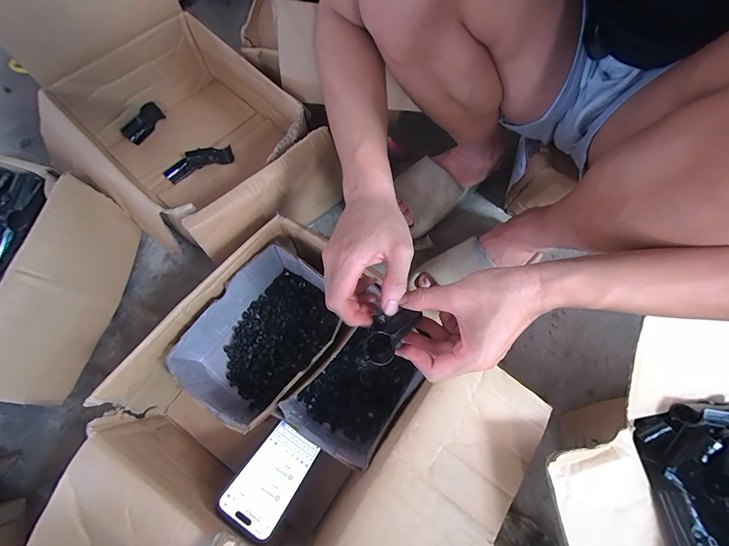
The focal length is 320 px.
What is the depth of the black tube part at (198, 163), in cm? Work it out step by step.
Edge pixels: (163, 174), (232, 149)
Physical size ≈ 13.8 cm
Apparent size = √((232 - 163)² + (174 - 149)²) = 73 px
Distance from the camera = focal length × physical size / apparent size = 320 × 13.8 / 73 = 60.5 cm
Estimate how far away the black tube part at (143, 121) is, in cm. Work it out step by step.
Edge pixels: (159, 107), (128, 140)
Physical size ≈ 8.9 cm
Apparent size = √((159 - 128)² + (140 - 107)²) = 45 px
Distance from the camera = focal length × physical size / apparent size = 320 × 8.9 / 45 = 63.3 cm
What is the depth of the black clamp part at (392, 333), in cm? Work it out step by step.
Edge pixels: (405, 308), (366, 364)
Physical size ≈ 6.3 cm
Apparent size = √((405 - 366)² + (364 - 308)²) = 68 px
Distance from the camera = focal length × physical size / apparent size = 320 × 6.3 / 68 = 29.6 cm
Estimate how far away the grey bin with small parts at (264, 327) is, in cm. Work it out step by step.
Edge pixels: (316, 271), (201, 403)
Physical size ≈ 24.8 cm
Apparent size = √((316 - 201)² + (403 - 271)²) = 175 px
Distance from the camera = focal length × physical size / apparent size = 320 × 24.8 / 175 = 45.3 cm
